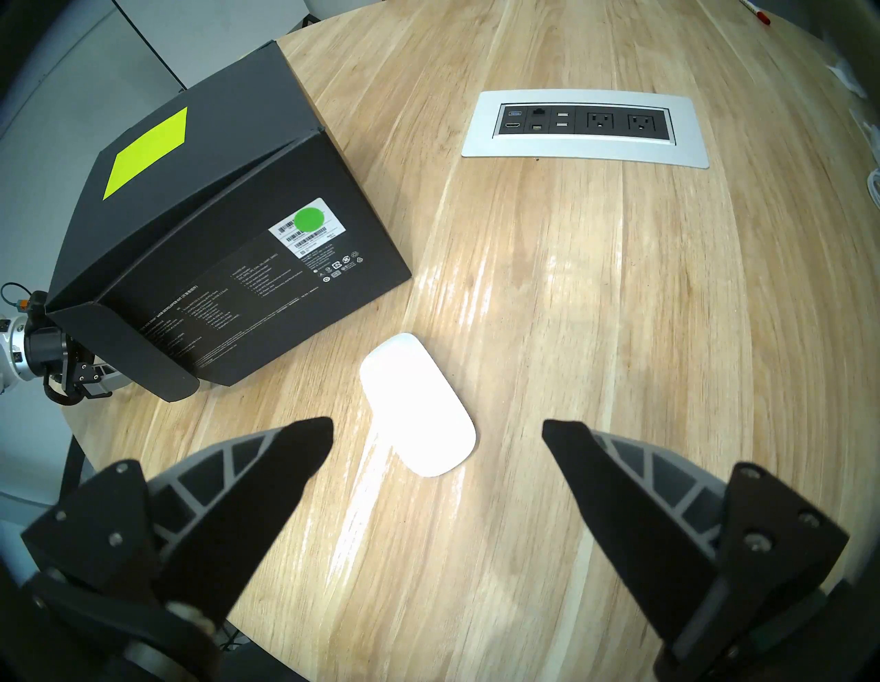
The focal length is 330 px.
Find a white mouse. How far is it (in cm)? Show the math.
Position in the image: (420, 413)
Edges: (375, 349), (453, 468)
Apparent size = √((453 − 375)² + (468 − 349)²) = 142 px
True size ≈ 11.2 cm
Depth = focal length × true size ÷ apparent size = 330 × 11.2 ÷ 142 = 26.0 cm
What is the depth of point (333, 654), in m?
0.199
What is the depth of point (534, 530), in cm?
20.4
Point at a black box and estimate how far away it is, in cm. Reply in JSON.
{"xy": [224, 233], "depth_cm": 18.0}
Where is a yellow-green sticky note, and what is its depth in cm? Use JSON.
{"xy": [166, 136], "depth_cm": 20.4}
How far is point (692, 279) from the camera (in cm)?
23.5
